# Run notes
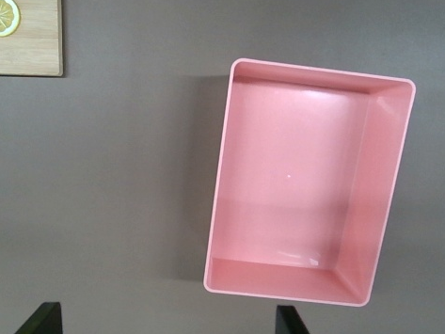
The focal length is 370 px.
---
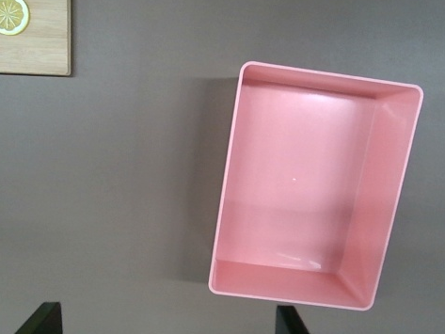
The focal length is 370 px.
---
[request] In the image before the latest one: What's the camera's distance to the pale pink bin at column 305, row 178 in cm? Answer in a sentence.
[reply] Relative to the camera, the pale pink bin at column 305, row 178 sits at a depth of 59.6 cm.
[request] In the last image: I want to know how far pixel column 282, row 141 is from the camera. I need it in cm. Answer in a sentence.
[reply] Along the camera's viewing axis, pixel column 282, row 141 is 58.5 cm out.
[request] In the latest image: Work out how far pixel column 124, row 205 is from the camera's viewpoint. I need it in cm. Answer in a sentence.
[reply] Measured from the camera, pixel column 124, row 205 is 58.4 cm away.
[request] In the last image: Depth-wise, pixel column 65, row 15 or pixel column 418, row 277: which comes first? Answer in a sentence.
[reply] Out of pixel column 65, row 15 and pixel column 418, row 277, closest to the camera is pixel column 65, row 15.
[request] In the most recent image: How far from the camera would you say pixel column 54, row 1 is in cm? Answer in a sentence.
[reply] From the lens, pixel column 54, row 1 is about 52.1 cm away.
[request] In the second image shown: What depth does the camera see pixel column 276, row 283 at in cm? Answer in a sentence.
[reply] Judging by eye, pixel column 276, row 283 is 55.9 cm from the camera.
